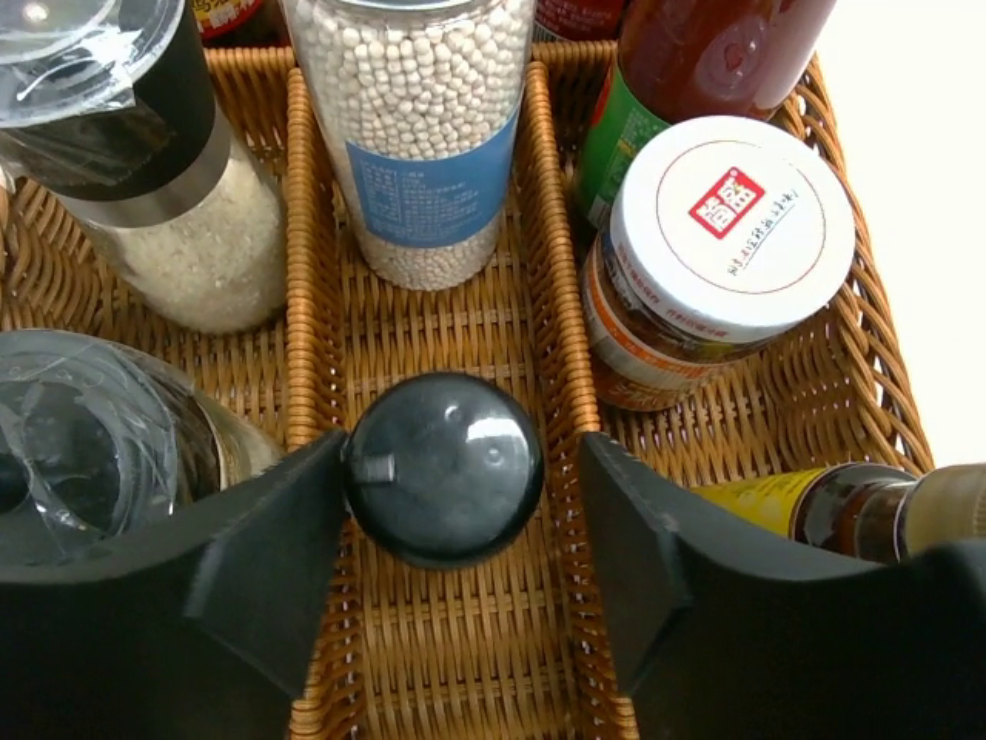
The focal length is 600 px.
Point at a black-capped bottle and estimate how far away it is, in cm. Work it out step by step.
Position in the image: (442, 467)
Opposite edges: (362, 415), (525, 523)
Size in the image = sqrt((525 - 362)**2 + (523 - 415)**2) = 196 px
True size ~ 4.0 cm
Depth = focal length * true size / size in the image = 600 * 4.0 / 196 = 12.2 cm
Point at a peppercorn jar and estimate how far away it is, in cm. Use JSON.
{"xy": [419, 139], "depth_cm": 14.8}
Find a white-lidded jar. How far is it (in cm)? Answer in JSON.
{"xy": [717, 247], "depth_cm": 15.0}
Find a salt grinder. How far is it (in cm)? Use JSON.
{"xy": [154, 185], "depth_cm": 14.5}
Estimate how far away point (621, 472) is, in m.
0.114
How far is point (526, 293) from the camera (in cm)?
24.8
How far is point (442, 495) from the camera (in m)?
0.118
